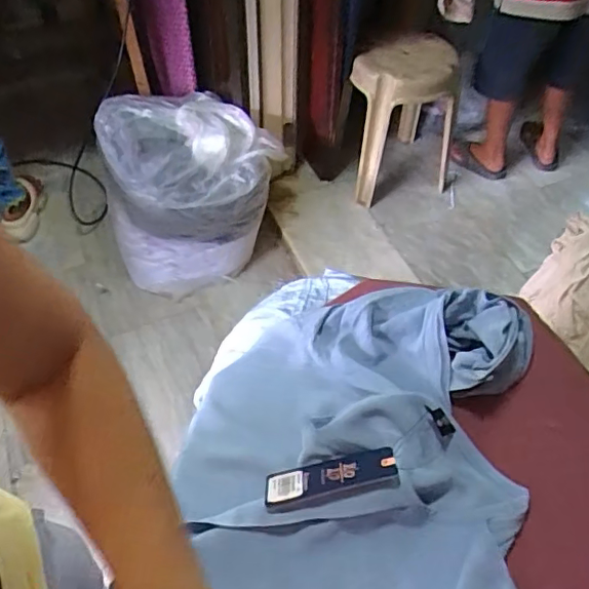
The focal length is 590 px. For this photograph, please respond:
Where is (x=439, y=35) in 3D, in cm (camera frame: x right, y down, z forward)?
(44.2, -78.9, 179.7)

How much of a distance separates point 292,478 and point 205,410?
13.1cm

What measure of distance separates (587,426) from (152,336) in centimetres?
124.6

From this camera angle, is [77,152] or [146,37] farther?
[77,152]

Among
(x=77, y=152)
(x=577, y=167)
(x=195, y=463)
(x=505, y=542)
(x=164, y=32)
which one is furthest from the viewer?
(x=77, y=152)

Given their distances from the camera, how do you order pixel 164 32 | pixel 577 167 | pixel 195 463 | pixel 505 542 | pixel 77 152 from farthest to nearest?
pixel 77 152 → pixel 577 167 → pixel 164 32 → pixel 195 463 → pixel 505 542

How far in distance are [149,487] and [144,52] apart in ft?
5.978

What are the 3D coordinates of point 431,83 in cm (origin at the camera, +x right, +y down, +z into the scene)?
(38.7, -59.6, 166.6)

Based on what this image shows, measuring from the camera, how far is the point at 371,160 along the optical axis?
1798 mm

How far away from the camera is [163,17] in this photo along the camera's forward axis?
1752mm

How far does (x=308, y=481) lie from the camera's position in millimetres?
528

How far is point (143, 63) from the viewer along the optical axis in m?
1.920

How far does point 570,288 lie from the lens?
1.010 meters

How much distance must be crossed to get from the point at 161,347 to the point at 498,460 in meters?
1.198

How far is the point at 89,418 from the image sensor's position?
354 mm

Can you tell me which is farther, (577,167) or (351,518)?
(577,167)

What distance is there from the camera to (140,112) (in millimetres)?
1641

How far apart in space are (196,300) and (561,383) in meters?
1.287

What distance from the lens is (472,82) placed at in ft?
6.562

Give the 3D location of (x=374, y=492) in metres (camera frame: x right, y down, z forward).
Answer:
(0.069, 0.170, 0.509)

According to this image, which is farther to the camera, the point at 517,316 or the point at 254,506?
the point at 517,316

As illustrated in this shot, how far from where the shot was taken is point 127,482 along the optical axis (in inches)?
14.56

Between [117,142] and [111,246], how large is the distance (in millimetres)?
368
